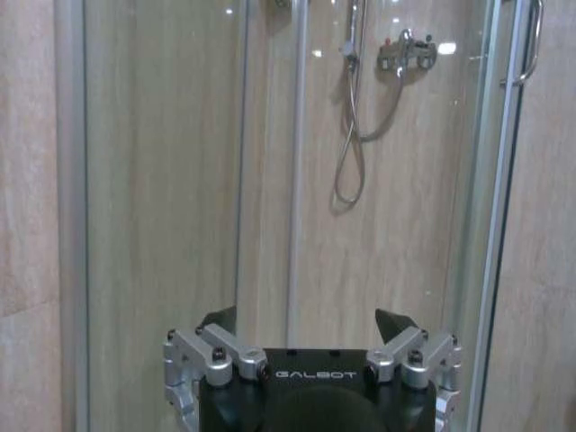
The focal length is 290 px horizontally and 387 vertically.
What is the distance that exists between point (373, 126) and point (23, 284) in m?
1.087

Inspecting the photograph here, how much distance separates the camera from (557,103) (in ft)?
3.231

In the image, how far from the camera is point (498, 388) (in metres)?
1.083

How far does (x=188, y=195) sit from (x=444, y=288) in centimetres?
94.9

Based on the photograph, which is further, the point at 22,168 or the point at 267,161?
the point at 267,161

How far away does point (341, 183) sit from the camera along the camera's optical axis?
1.223 m

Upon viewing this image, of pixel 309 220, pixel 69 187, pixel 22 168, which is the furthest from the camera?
pixel 309 220

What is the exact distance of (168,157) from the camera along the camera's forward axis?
79.3cm

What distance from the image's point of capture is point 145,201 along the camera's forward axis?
72.0cm

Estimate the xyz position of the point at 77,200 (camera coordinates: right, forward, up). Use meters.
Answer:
(-0.429, 0.586, 0.026)

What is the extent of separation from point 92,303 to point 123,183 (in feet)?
0.657

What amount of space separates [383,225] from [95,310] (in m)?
0.965

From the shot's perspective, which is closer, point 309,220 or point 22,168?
point 22,168

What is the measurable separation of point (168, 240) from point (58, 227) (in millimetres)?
275

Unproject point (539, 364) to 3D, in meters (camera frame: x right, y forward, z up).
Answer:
(0.860, 1.037, -0.385)

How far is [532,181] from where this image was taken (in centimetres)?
101.7

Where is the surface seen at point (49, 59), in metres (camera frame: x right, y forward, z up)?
(-0.436, 0.528, 0.211)

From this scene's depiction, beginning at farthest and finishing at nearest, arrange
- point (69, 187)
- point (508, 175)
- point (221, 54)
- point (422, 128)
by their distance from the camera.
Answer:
point (422, 128), point (221, 54), point (508, 175), point (69, 187)

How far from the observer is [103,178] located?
604mm

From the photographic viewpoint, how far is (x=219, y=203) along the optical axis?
41.04 inches

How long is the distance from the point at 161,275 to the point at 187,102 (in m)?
0.374

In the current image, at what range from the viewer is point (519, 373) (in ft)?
3.472

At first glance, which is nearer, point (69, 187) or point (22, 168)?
point (22, 168)
